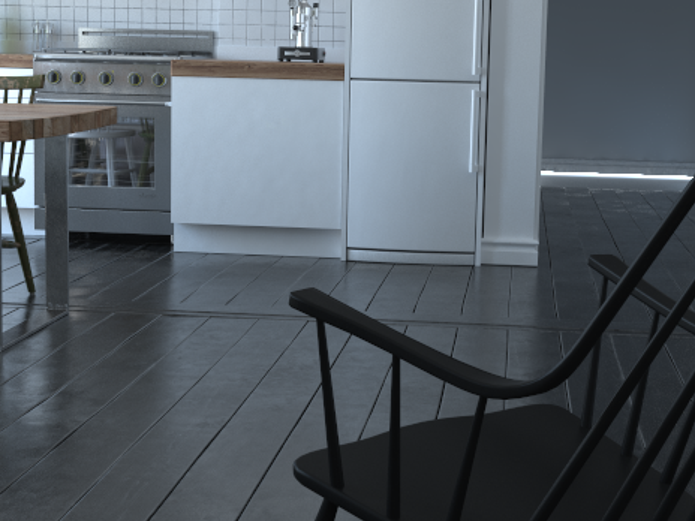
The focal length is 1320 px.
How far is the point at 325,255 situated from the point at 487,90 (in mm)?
1057

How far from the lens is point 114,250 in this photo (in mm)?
6102

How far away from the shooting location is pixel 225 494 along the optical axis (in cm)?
283

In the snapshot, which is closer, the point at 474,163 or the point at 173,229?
the point at 474,163

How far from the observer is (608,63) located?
10396 mm

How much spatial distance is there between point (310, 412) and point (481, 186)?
8.32ft

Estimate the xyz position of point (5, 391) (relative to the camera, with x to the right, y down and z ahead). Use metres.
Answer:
(-0.93, 0.35, 3.63)

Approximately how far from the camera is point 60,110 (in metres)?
4.55

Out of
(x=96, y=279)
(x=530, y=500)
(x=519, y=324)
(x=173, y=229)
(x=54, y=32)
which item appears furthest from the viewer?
(x=54, y=32)

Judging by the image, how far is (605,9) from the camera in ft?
33.9

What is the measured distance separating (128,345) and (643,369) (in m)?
2.99

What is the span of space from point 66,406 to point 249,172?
8.48 ft

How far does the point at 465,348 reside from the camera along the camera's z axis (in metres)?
4.25

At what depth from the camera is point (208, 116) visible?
5920mm

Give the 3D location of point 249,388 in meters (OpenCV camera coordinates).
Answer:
(-0.27, 0.36, 3.70)

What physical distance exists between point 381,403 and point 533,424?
158cm

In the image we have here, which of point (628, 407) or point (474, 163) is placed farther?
point (474, 163)

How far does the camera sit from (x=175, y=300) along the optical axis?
496 centimetres

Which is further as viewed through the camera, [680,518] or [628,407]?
[628,407]

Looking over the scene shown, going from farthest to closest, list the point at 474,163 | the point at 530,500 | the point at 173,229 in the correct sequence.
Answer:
1. the point at 173,229
2. the point at 474,163
3. the point at 530,500

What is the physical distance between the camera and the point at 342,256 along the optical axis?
5.94 metres

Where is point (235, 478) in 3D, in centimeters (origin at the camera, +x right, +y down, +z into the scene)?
(-24, 48, 294)

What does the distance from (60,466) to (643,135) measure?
26.8 ft
